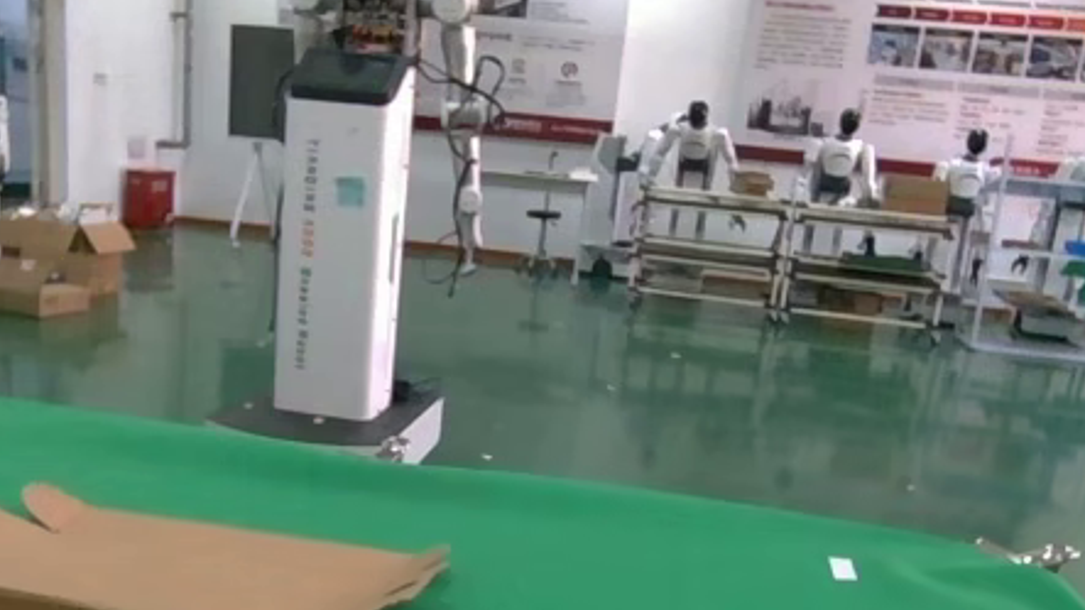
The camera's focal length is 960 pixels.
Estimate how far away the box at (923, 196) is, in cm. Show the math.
Actual size ≈ 37.8 cm
Edge pixels: (884, 191), (947, 199)
Size in pixels = √((947 - 884)² + (199 - 191)²) = 64 px
Distance = focal length · actual size / size in pixels = 960 · 37.8 / 64 = 567.0 cm
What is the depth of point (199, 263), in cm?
614.3
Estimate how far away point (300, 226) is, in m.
2.495
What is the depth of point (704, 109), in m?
6.165
